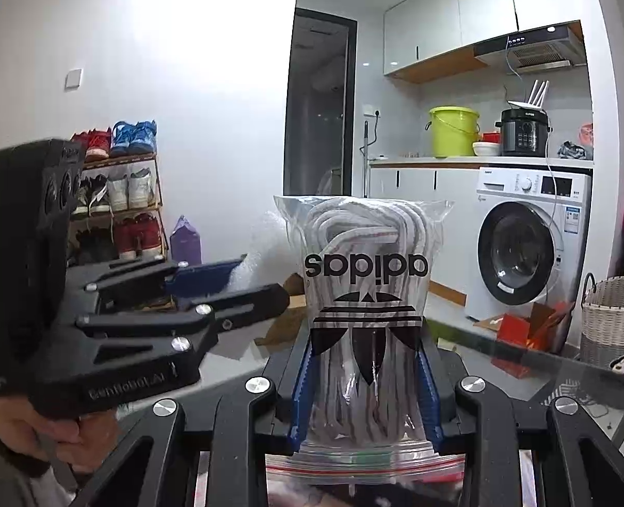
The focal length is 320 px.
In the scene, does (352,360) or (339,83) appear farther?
(339,83)

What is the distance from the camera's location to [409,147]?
2565 mm

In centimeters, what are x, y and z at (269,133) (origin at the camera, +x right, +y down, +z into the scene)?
(-23.4, -60.8, 154.0)

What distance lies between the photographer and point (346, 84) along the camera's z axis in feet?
7.618

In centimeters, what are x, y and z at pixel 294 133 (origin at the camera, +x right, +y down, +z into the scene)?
(-15.2, -91.5, 232.3)

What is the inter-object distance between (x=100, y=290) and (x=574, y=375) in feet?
2.075

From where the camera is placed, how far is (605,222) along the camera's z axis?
33.01 inches

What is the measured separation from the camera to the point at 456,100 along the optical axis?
2105mm

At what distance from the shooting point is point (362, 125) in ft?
7.846

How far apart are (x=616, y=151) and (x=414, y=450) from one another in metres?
1.365

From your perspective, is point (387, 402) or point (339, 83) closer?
point (387, 402)

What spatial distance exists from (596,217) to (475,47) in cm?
131.8

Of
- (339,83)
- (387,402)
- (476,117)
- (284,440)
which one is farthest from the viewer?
(339,83)

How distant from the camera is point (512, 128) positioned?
124.8 centimetres

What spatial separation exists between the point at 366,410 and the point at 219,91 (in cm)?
162.7

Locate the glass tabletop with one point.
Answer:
(607, 385)

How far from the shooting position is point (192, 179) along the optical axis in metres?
1.447

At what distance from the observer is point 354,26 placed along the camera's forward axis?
7.139 feet
